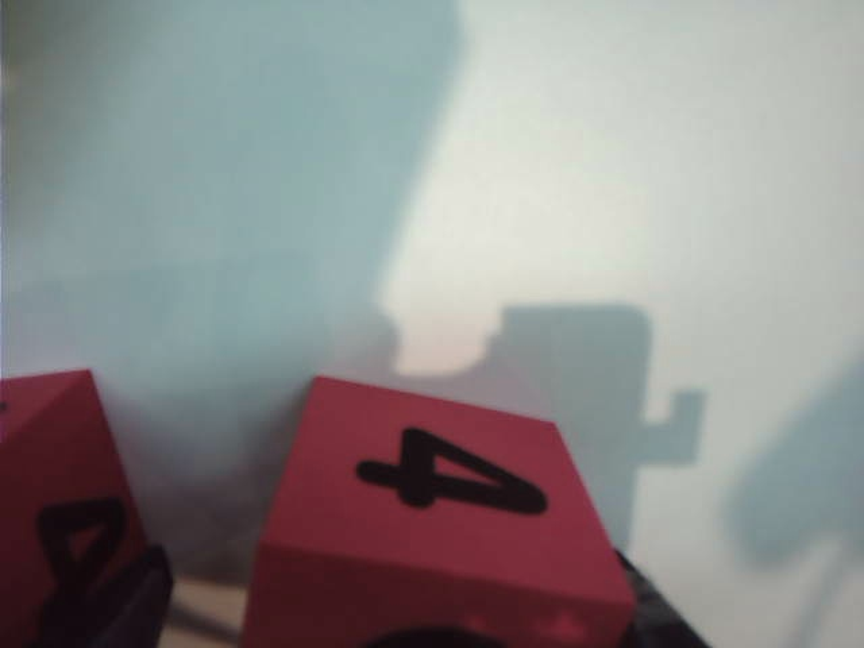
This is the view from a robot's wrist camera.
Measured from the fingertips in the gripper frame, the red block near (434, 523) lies 8 mm to the right, 11 mm up and 0 mm back.
